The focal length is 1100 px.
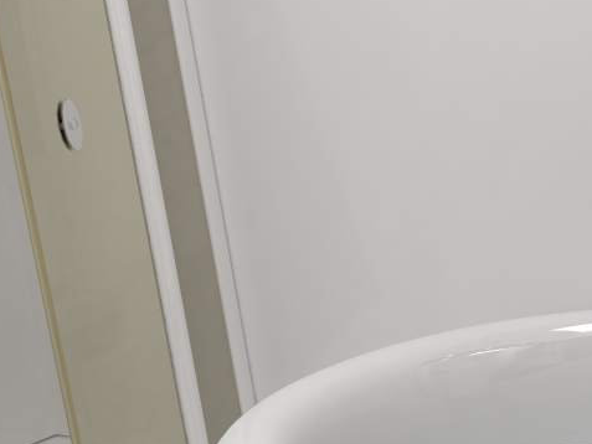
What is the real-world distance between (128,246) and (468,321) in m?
0.76

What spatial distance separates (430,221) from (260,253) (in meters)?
0.51

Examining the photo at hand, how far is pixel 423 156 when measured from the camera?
227 centimetres

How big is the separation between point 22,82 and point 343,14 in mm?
669

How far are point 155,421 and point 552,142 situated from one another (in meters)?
1.09

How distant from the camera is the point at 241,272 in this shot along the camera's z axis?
2705 mm

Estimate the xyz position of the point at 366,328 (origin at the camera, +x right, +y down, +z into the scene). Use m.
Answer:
(0.16, 0.24, 2.47)

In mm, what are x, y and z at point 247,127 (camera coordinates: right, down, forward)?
(-110, -220, 2597)

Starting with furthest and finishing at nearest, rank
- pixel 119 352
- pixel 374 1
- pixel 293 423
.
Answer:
pixel 119 352, pixel 374 1, pixel 293 423

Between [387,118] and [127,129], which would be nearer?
[387,118]

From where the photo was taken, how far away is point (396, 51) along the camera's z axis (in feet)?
7.45

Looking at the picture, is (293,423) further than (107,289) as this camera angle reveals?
No

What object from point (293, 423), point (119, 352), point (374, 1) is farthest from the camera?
point (119, 352)

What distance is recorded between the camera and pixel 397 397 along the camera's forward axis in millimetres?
1845

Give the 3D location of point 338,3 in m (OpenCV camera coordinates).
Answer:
(0.09, -0.46, 2.35)

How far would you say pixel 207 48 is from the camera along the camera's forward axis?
2.64m

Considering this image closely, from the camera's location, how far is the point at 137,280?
2475 millimetres

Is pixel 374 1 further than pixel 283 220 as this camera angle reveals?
No

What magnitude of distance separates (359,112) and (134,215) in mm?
546

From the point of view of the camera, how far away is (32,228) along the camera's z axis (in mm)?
2336

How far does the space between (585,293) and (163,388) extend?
985mm

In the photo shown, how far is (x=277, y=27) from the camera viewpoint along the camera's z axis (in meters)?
2.48

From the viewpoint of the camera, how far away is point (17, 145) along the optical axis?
2.32 meters
